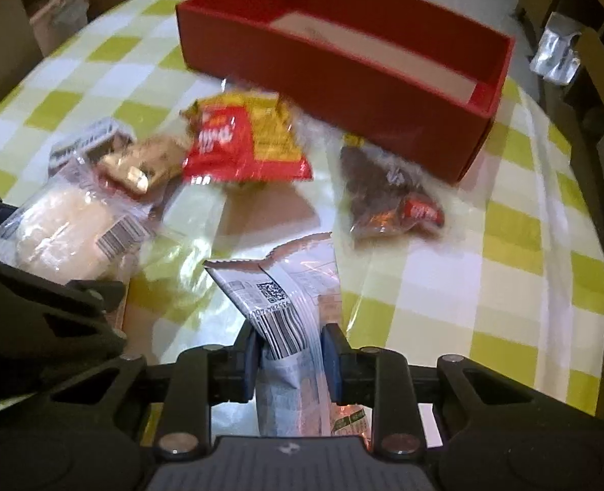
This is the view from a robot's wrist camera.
- Let me know the depth of point [407, 377].
a) 0.081 m b) 0.042 m
- a
- depth of point [167, 381]
a) 0.163 m b) 0.671 m c) 0.080 m d) 0.331 m
- c
- Okay, point [297, 412] versus point [494, 212]: which one's closer to the camera?
a) point [494, 212] b) point [297, 412]
- b
